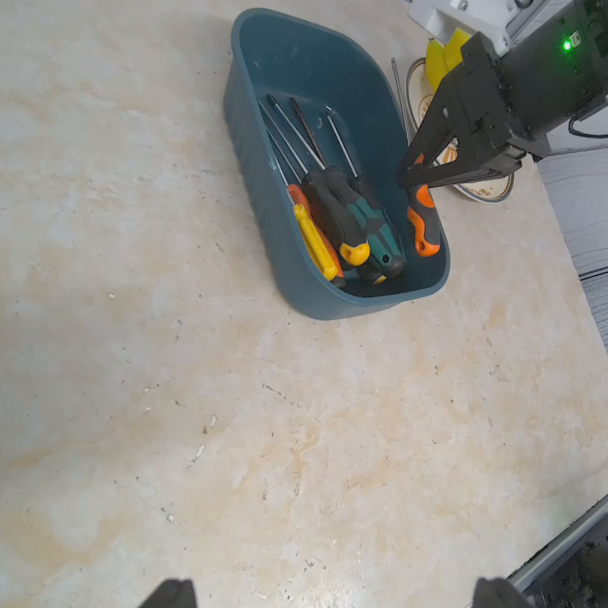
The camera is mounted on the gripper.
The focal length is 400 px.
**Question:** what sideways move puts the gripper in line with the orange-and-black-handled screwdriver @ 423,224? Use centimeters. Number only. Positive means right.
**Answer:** 9.0

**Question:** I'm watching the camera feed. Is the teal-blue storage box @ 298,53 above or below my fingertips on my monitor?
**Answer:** above

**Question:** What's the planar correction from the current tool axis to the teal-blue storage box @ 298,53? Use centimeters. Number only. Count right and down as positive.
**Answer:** (-2.1, -15.5)

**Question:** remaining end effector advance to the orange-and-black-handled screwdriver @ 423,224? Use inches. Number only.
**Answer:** 12.1

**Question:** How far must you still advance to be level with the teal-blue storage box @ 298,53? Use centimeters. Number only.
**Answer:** 38.2

